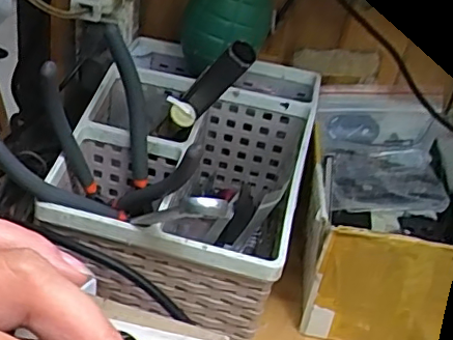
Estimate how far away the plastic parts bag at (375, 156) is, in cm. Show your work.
Opposite edges: (323, 198), (449, 198)
Physical size ≈ 8.9 cm
Size in pixels = 449 - 323 = 126 px
Focal length ≈ 610 px
Depth = focal length · physical size / size in pixels = 610 · 8.9 / 126 = 43.1 cm
